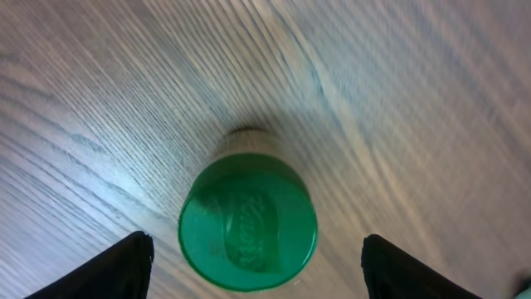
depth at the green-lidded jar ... 11.9 cm
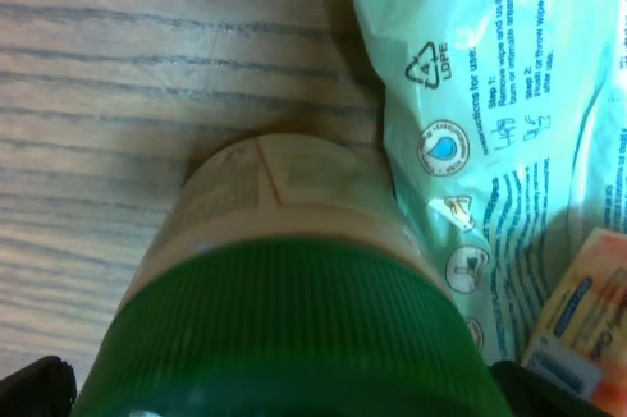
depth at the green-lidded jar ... 5.1 cm
